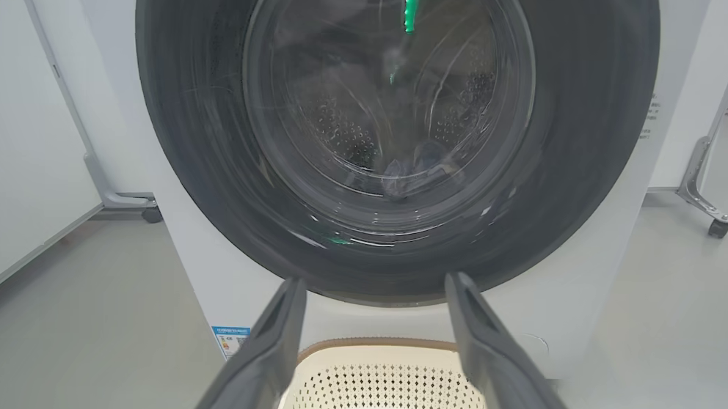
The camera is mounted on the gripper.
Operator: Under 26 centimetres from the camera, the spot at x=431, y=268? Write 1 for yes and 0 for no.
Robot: 0
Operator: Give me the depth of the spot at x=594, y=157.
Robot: about 34.5 centimetres
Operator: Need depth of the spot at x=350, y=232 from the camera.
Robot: about 45.1 centimetres
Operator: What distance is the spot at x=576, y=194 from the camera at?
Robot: about 36.2 centimetres
